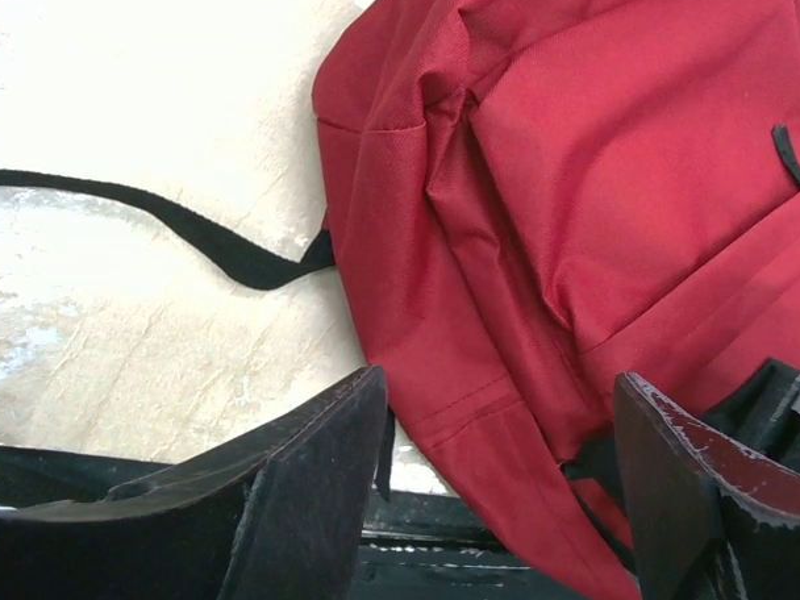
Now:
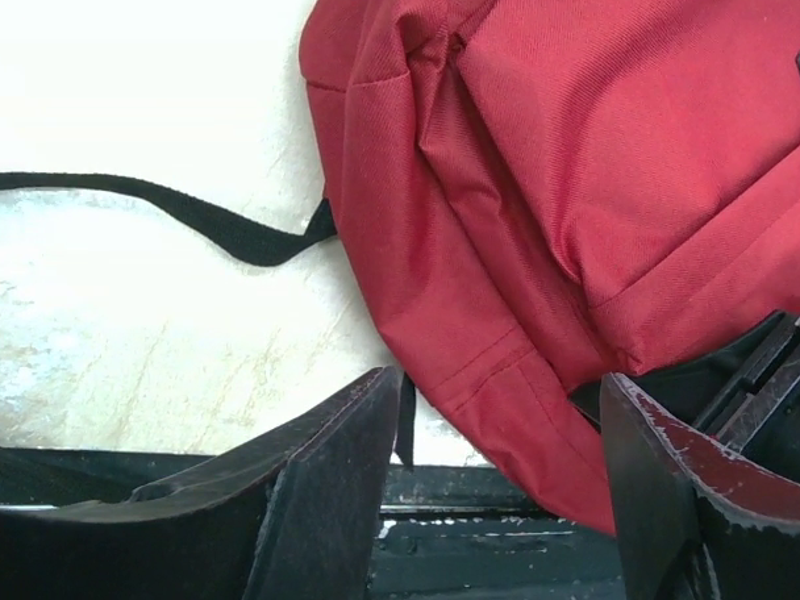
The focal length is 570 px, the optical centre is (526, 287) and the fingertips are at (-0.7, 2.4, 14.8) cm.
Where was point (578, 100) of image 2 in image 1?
[577, 159]
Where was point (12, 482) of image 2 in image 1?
out of view
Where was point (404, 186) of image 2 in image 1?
[409, 228]
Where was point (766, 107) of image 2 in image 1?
[744, 174]
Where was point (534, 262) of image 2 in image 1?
[526, 309]
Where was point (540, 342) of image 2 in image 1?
[525, 388]
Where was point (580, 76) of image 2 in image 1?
[582, 138]
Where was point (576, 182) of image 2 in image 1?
[571, 234]
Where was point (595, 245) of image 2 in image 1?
[585, 294]
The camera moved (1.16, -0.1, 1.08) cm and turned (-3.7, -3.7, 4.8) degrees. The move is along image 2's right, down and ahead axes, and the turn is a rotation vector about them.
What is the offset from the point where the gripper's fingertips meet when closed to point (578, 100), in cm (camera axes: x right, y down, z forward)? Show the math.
Same point in image 1: (577, 159)
Lens distortion: small
Without the rotation = (577, 159) rotated by (3.7, 3.7, -4.8) degrees = (603, 113)
Parallax in x = 603 - 578 = 25 px
Pixels from centre = 603 - 526 = 77 px
Depth = (focal length * move right - pixels from centre * move ahead) / parallax = (570 * 1.16 - 77 * 1.08) / 25 = (661.2 - 83.16) / 25 = 578.04 / 25 = 23.1 cm
Right of the camera = (x - centre x) * depth / focal length = (578 - 526) * 23.1 / 570 = 2.1 cm
Down from the camera = (y - centre y) * depth / focal length = (100 - 287) * 23.1 / 570 = -7.6 cm
Offset = (right, down, depth) - fingertips = (2.1, -7.6, 23.1) - (-0.7, 2.4, 14.8) = (2.8, -10.0, 8.3) cm
Would the fingertips close on that exact spot? no
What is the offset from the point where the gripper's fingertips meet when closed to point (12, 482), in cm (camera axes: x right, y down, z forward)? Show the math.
Same point in image 1: out of view, so can't triangulate
Depth by eye ≈ 22.1 cm
Right of the camera ≈ -20.2 cm
Down from the camera ≈ 7.6 cm
Offset = (right, down, depth) - fingertips = (-20.2, 7.6, 22.1) - (-0.7, 2.4, 14.8) = (-19.5, 5.2, 7.3) cm
Would the fingertips close on that exact spot? no
